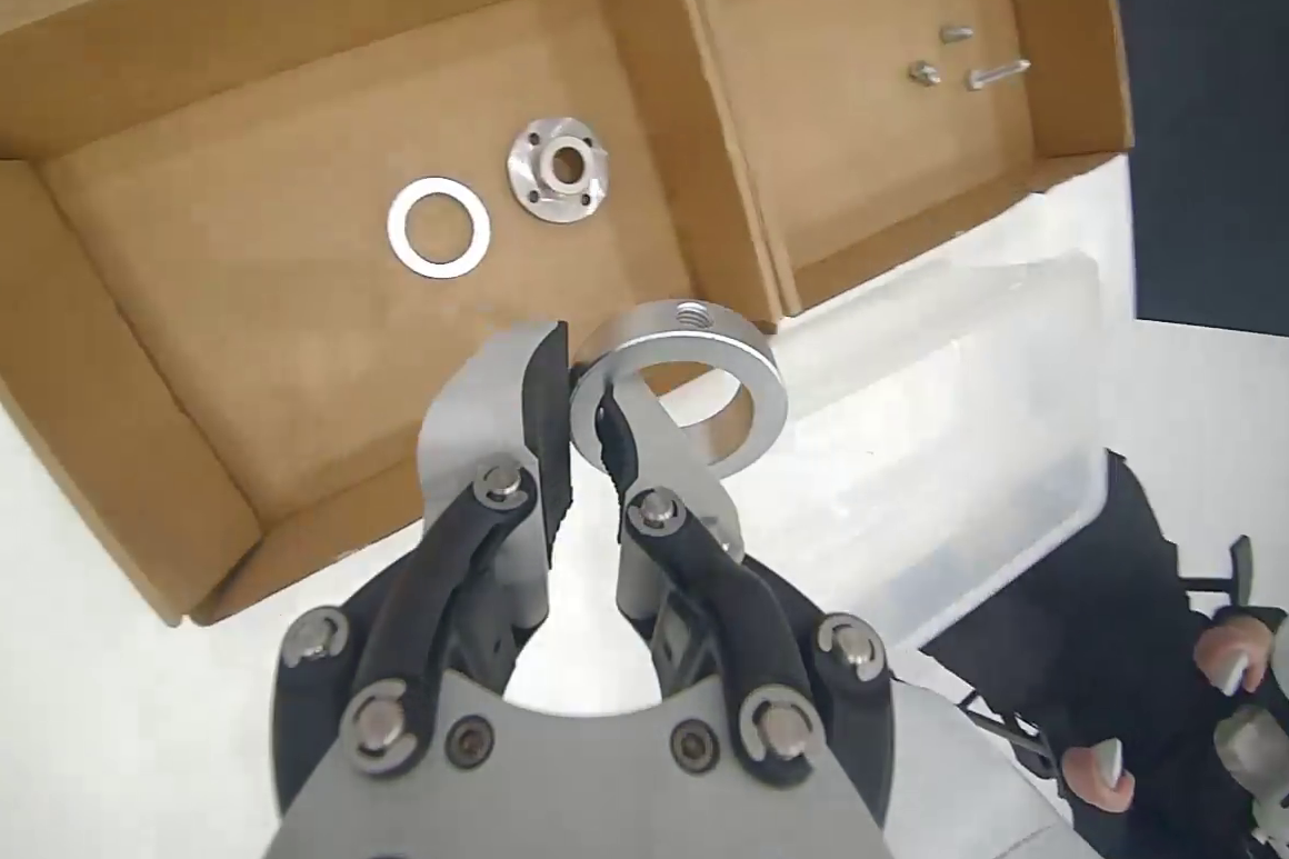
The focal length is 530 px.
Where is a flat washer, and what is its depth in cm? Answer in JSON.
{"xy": [400, 225], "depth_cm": 26.5}
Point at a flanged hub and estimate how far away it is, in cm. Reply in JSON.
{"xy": [527, 168], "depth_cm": 28.3}
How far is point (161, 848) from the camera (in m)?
0.30
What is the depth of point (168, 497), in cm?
22.7
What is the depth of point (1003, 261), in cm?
41.8
